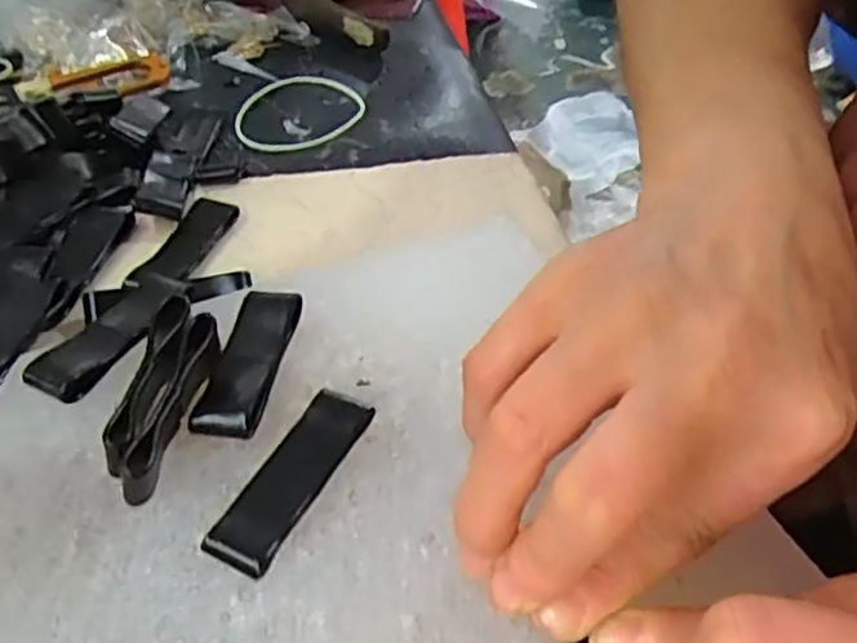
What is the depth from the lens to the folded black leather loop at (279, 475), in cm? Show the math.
Edges: (345, 398), (228, 565)
Actual span across the line of sight ≈ 5.4 cm
Span in the image = sqrt((345 - 228)^2 + (565 - 398)^2) = 204 px
Focal length ≈ 770 px
Depth = focal length * actual span / span in the image = 770 * 5.4 / 204 = 20.4 cm
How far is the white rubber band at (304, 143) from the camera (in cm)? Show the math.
Edges: (233, 127), (365, 102)
Actual span across the line of sight ≈ 6.9 cm
Span in the image = sqrt((365 - 233)^2 + (127 - 102)^2) = 134 px
Depth = focal length * actual span / span in the image = 770 * 6.9 / 134 = 39.6 cm
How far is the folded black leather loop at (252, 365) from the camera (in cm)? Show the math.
Edges: (283, 293), (216, 436)
Actual span across the line of sight ≈ 4.7 cm
Span in the image = sqrt((283 - 216)^2 + (436 - 293)^2) = 158 px
Depth = focal length * actual span / span in the image = 770 * 4.7 / 158 = 22.9 cm
